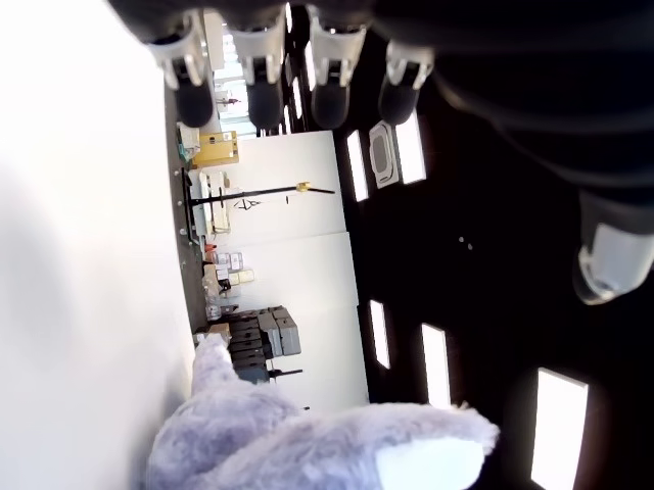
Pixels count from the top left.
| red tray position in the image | Red tray not found. |
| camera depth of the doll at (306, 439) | 12.3 cm. |
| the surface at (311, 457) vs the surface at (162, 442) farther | The surface at (162, 442). |
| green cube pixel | No green cube in this image. |
